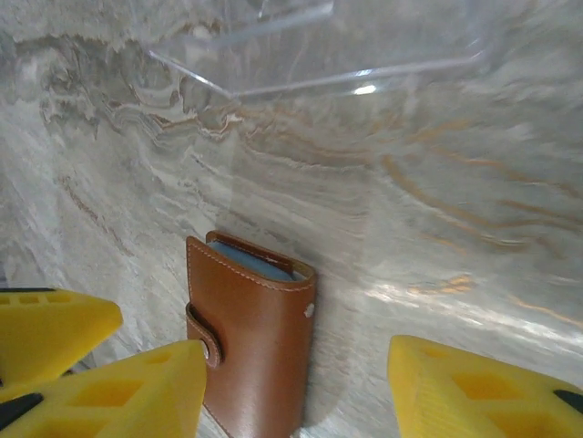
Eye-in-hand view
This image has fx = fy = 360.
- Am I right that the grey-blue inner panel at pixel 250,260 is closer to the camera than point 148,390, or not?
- No
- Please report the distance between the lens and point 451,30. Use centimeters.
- 10.4 centimeters
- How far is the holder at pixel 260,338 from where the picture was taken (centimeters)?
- 15.8 centimeters
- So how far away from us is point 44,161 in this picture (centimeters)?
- 33.1 centimeters
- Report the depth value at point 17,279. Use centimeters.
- 51.3 centimeters
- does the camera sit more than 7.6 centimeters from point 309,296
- Yes
